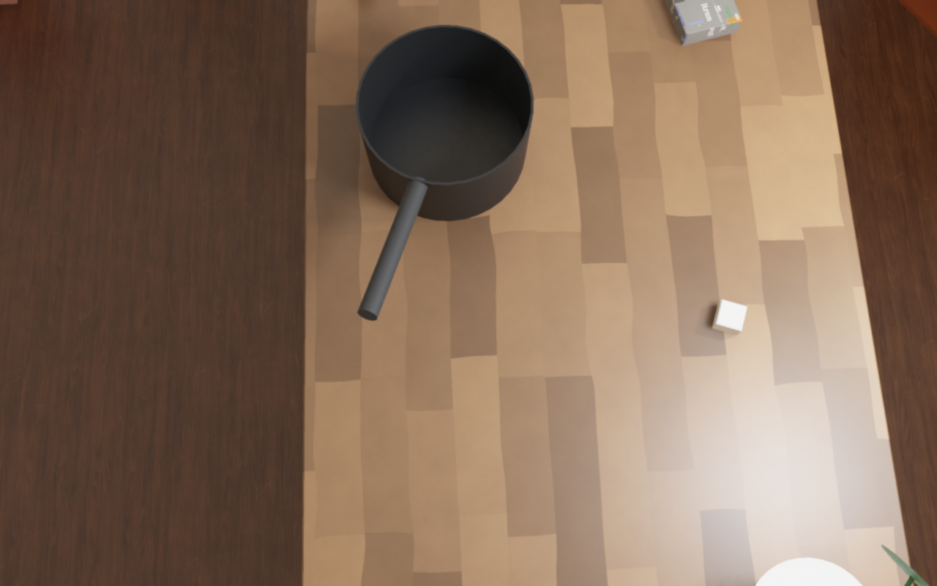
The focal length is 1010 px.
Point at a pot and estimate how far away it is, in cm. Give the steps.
Position in the image: (441, 132)
Edge pixels: (372, 173), (521, 172)
Apparent size = √((521 - 372)² + (173 - 172)²) = 149 px
Physical size ≈ 17.2 cm
Depth = focal length · physical size / apparent size = 1010 · 17.2 / 149 = 116.6 cm
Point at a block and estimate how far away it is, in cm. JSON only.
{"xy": [729, 317], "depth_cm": 115.7}
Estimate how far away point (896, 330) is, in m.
2.12
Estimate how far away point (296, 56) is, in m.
2.32
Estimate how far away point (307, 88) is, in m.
1.27
